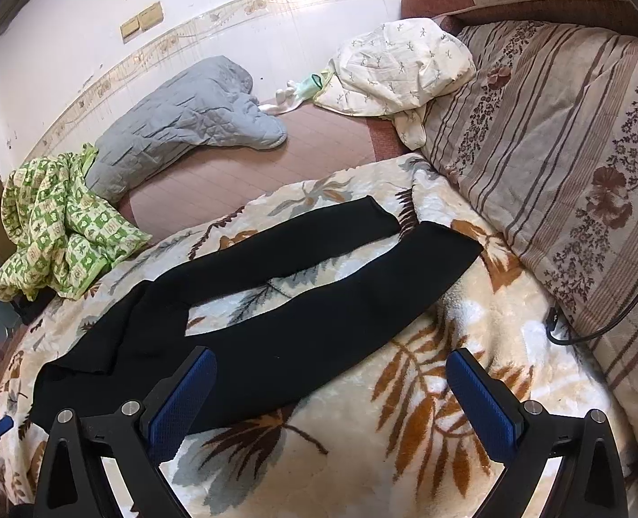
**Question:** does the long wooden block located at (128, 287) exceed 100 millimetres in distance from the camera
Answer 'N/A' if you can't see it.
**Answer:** N/A

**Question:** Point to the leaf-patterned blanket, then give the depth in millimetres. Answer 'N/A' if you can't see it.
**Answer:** (412, 408), 155 millimetres

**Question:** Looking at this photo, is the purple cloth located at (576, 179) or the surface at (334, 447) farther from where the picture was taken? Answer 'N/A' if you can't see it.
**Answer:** N/A

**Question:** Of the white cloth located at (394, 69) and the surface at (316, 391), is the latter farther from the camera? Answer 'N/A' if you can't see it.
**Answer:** nope

